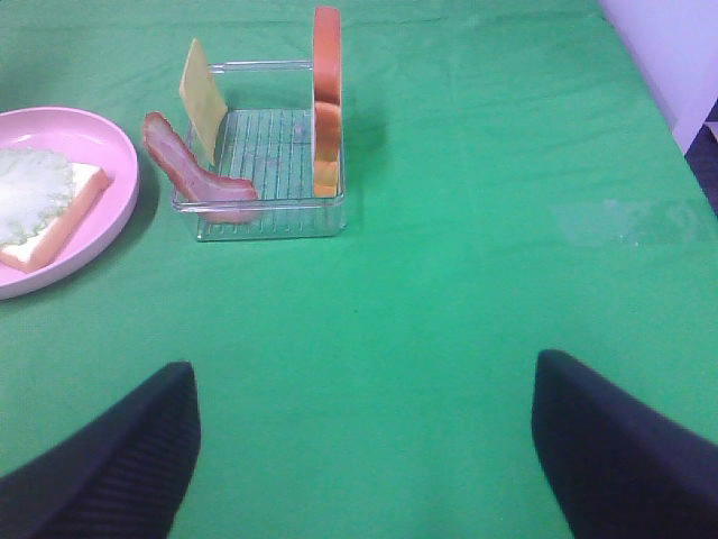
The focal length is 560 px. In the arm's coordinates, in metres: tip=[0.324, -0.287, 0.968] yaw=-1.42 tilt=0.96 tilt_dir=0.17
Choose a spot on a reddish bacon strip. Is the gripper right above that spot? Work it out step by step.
Reddish bacon strip: pixel (195, 182)
Spot straight below the gripper: below the picture
Error right in the picture ≈ -0.127 m
Error up in the picture ≈ 0.252 m
Picture right, in the arm's axes = (cos(yaw), sin(yaw)) = (cos(-1.42), sin(-1.42)) = (0.150, -0.989)
Picture up, in the arm's axes = (-sin(yaw), cos(yaw)) = (0.989, 0.150)
Move = error right * picture right + error up * picture up = -0.127 * (0.150, -0.989) + 0.252 * (0.989, 0.150) = (0.230, 0.163) m
Goal = tip + move = (0.324, -0.287) + (0.230, 0.163) = (0.554, -0.124) m
Length of the move = sqrt(0.230^2 + 0.163^2) = 0.282 m
Lined up (within 0.02 m)? 0.282 >= 0.02, so no
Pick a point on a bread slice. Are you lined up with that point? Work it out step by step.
Bread slice: pixel (38, 252)
Spot straight below the gripper: below the picture
Error right in the picture ≈ -0.240 m
Error up in the picture ≈ 0.198 m
Picture right, in the arm's axes = (cos(yaw), sin(yaw)) = (cos(-1.42), sin(-1.42)) = (0.150, -0.989)
Picture up, in the arm's axes = (-sin(yaw), cos(yaw)) = (0.989, 0.150)
Move = error right * picture right + error up * picture up = -0.240 * (0.150, -0.989) + 0.198 * (0.989, 0.150) = (0.160, 0.267) m
Goal = tip + move = (0.324, -0.287) + (0.160, 0.267) = (0.484, -0.020) m
Length of the move = sqrt(0.160^2 + 0.267^2) = 0.311 m
Lined up (within 0.02 m)? 0.311 >= 0.02, so no
